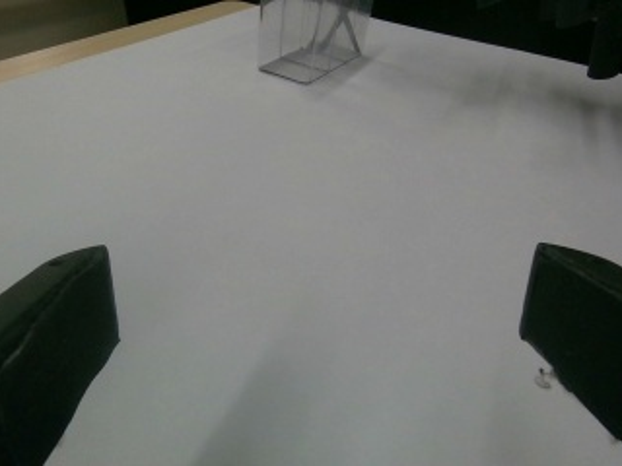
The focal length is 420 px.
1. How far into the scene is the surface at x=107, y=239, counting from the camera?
21.3 centimeters
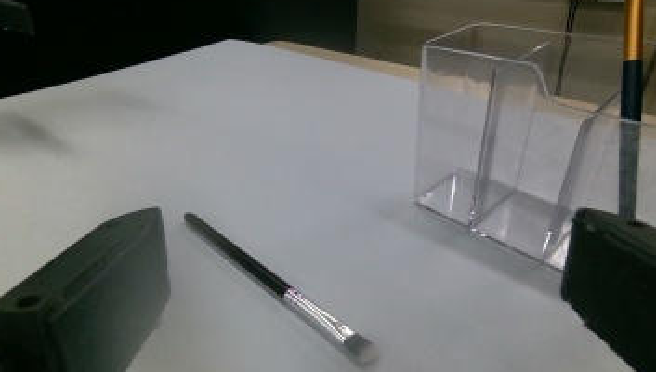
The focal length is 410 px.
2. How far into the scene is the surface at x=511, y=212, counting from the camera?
20.9 centimeters
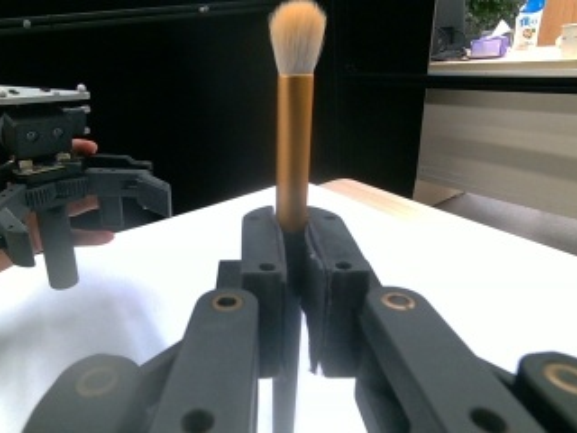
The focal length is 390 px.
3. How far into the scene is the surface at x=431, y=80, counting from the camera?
122.9 centimeters
